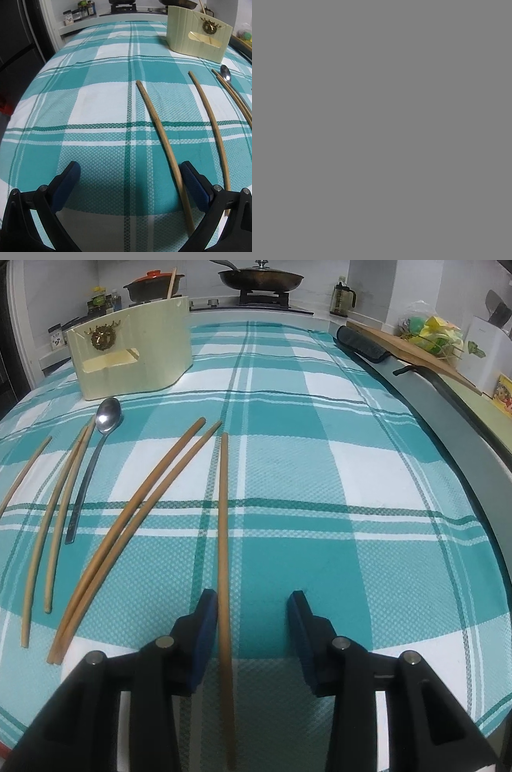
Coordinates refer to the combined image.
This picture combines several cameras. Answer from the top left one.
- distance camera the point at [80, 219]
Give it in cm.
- The camera is 8 cm from the point at [80, 219].
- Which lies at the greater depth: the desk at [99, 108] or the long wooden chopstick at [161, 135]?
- The desk is further away.
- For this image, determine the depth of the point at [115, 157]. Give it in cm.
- About 12 cm.
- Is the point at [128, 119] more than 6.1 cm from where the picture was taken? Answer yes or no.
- Yes
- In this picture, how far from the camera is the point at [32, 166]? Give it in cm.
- 11 cm.
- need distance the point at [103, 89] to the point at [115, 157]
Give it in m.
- About 0.11 m, straight-line.
